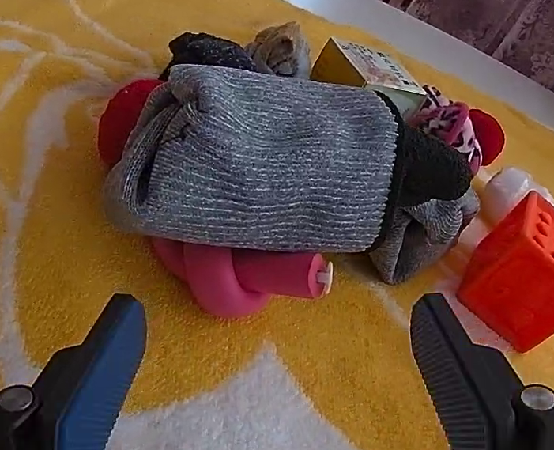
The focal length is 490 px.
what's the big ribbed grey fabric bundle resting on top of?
a pink looped object

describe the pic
A gripper's two dark fingers point toward a pile of items including a rolled grey ribbed fabric, a pink looped object, a small box and an orange cube with holes.

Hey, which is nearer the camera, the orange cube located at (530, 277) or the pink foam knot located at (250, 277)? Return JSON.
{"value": "pink foam knot"}

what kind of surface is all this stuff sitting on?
It's lying on a soft yellow and white patterned fabric, like a towel or blanket.

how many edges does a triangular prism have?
A triangular prism has nine edges.

